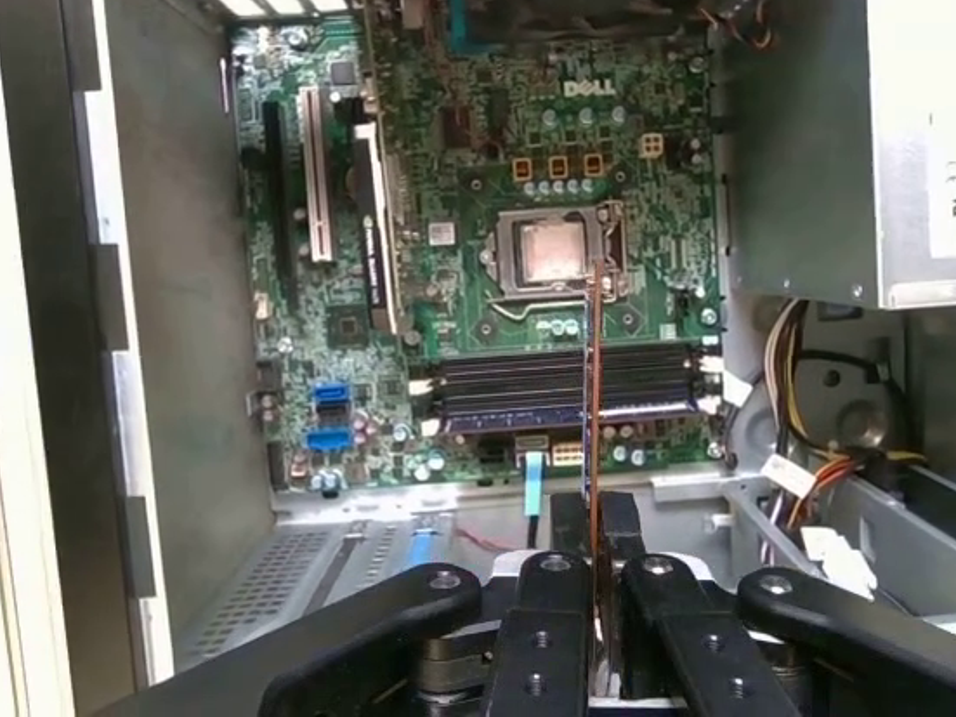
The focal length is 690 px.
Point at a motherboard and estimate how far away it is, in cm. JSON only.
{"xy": [439, 183], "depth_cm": 35.6}
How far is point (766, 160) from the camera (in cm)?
31.2
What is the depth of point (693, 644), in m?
0.089
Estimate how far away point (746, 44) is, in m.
0.314
